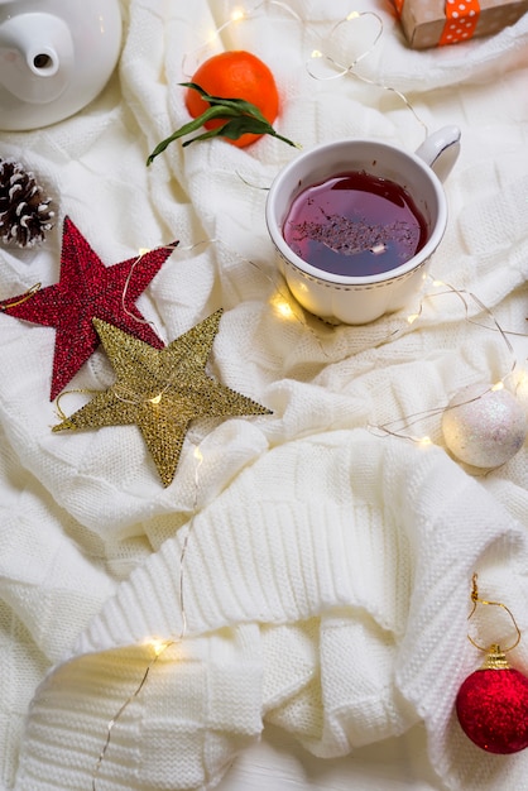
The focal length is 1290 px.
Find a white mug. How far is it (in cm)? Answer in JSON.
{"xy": [377, 164], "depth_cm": 72.5}
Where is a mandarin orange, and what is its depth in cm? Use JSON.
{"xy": [235, 86], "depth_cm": 76.0}
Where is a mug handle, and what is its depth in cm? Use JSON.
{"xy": [441, 150], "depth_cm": 70.6}
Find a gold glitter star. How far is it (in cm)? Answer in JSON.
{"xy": [159, 392], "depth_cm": 72.1}
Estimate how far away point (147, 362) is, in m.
0.728
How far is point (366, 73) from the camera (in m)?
0.790
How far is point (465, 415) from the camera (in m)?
0.691
